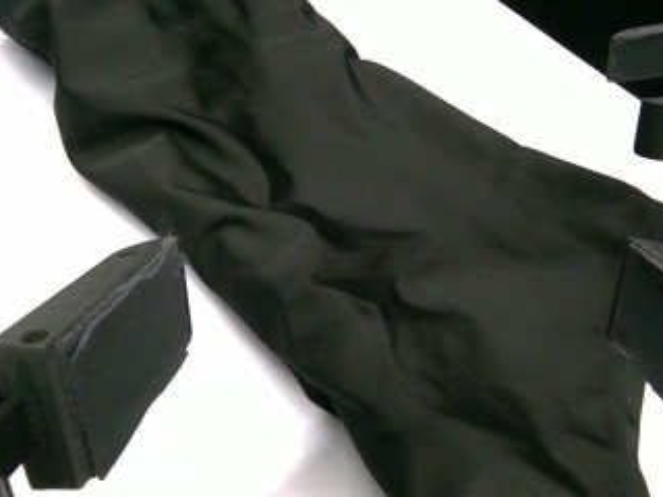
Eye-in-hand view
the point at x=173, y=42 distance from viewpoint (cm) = 20
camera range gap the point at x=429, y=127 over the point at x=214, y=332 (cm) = 9
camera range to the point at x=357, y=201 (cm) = 21
